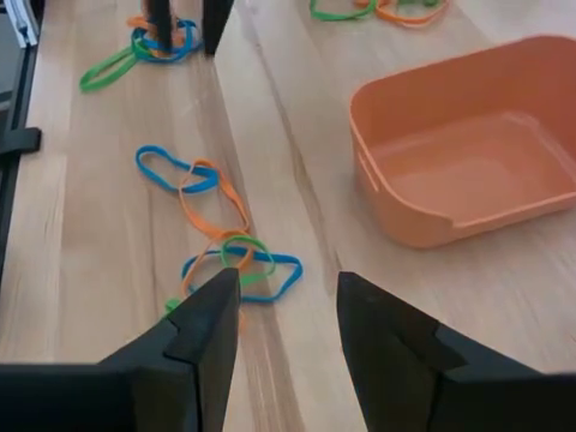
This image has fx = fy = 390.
Determine how far the end effector tips are from the orange basket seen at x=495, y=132.
A: 248 mm B: 115 mm

A

